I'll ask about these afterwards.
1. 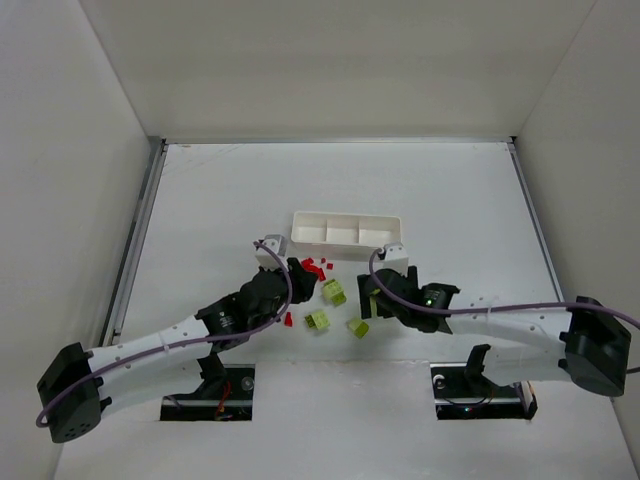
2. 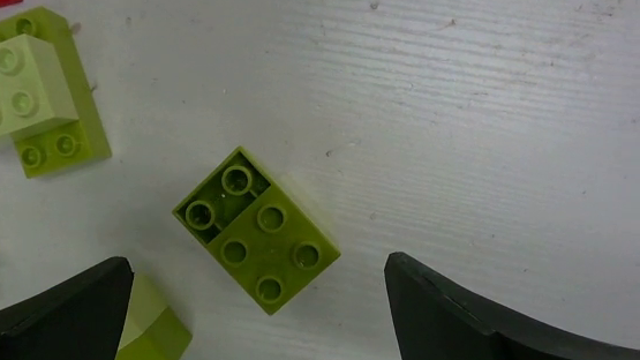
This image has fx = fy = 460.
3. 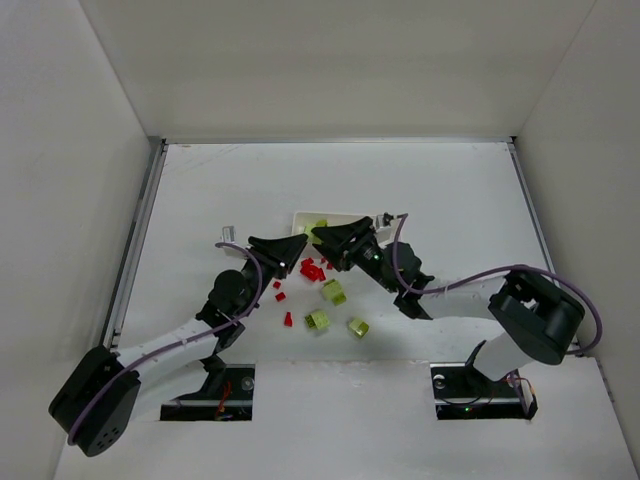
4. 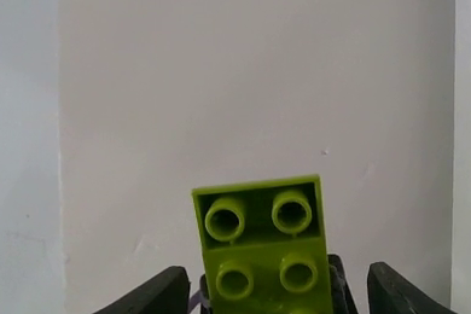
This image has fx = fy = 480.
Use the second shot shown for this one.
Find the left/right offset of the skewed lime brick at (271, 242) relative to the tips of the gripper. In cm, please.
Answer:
right by 0.5 centimeters
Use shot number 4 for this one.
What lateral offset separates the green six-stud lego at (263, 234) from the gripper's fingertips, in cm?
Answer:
left by 0.3 centimeters
